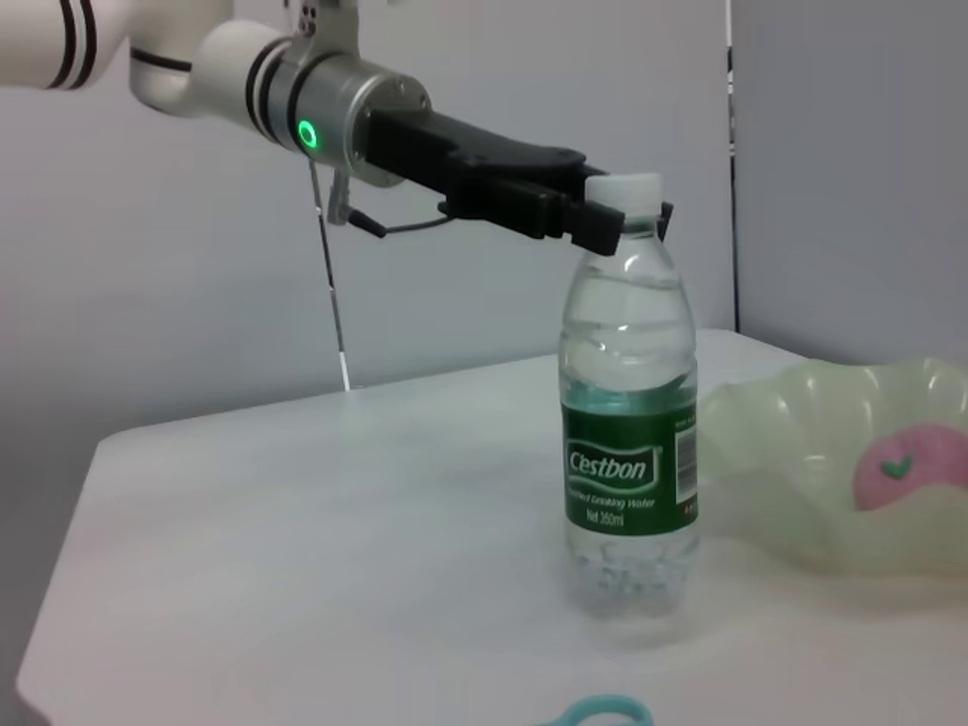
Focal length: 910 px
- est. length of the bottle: 20.7 cm
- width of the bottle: 5.9 cm
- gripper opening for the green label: 5.9 cm
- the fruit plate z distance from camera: 55.9 cm
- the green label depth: 40.0 cm
